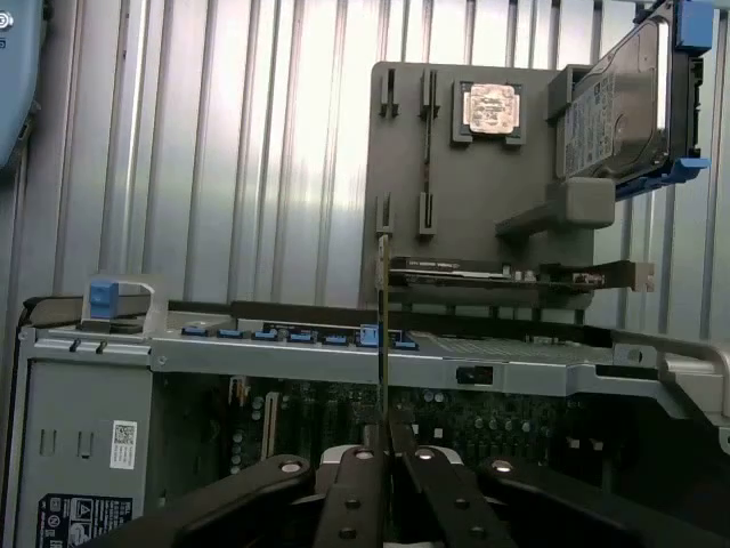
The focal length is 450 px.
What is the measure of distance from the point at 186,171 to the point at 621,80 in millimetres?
353

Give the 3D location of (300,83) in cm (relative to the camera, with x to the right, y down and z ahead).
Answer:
(-5.8, -18.0, 41.1)

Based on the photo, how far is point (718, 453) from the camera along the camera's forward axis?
0.265 m

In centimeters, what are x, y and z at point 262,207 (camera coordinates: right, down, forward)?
(-9.1, -6.6, 40.7)

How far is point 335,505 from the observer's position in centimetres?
8.4

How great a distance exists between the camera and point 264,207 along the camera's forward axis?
40.7cm

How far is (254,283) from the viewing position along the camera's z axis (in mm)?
405

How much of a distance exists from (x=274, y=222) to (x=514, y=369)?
9.97 inches

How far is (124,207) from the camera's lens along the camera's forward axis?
1.329 ft

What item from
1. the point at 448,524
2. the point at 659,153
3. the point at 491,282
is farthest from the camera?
the point at 491,282

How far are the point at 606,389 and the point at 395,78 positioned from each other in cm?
29.6

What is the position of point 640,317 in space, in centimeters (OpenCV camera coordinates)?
(25.6, 3.5, 41.3)

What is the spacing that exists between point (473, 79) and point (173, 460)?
0.386 m

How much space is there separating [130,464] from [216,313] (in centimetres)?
17.3

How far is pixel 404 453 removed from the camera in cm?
11.1

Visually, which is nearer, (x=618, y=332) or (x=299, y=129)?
(x=618, y=332)

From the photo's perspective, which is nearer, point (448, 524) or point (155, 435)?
point (448, 524)

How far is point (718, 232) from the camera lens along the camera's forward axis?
0.420 m

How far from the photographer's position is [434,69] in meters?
0.404

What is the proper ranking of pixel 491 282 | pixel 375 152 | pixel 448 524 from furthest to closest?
pixel 375 152
pixel 491 282
pixel 448 524

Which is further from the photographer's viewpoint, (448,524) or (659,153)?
(659,153)

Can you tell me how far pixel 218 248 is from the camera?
0.405m

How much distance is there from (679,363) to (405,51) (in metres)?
0.334
